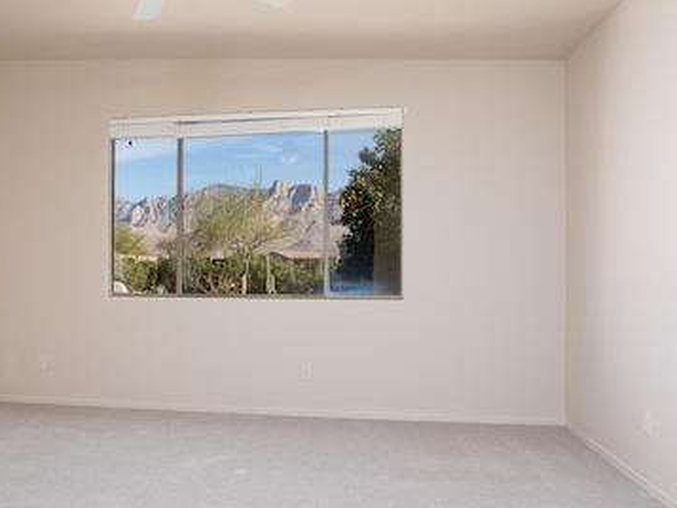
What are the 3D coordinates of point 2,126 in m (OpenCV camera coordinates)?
(-2.72, -1.04, 4.82)

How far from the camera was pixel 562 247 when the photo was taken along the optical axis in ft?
15.8

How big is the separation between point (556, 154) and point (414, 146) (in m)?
1.01

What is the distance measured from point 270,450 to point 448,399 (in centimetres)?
159

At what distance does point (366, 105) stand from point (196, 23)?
1440 millimetres

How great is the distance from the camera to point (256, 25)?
4.09 m

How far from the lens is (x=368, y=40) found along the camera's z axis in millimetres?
4447

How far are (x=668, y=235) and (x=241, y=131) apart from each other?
2934 mm

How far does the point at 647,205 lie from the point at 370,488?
206 cm

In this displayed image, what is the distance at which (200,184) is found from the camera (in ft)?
16.5

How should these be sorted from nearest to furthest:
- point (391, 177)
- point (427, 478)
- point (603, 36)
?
1. point (427, 478)
2. point (603, 36)
3. point (391, 177)

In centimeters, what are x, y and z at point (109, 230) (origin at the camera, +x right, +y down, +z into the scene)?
(-183, -19, 480)

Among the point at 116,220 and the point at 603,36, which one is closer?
the point at 603,36

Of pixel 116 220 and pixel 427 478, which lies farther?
pixel 116 220

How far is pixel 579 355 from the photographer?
449 centimetres

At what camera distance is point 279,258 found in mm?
4996

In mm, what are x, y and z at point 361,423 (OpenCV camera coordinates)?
(148, 1233, 4562)

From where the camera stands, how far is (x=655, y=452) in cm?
334

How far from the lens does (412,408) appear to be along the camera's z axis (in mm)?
4754

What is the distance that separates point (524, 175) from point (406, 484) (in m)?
2.58

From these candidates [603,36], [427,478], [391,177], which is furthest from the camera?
[391,177]

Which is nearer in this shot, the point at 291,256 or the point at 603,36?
the point at 603,36

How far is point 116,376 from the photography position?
4750 mm
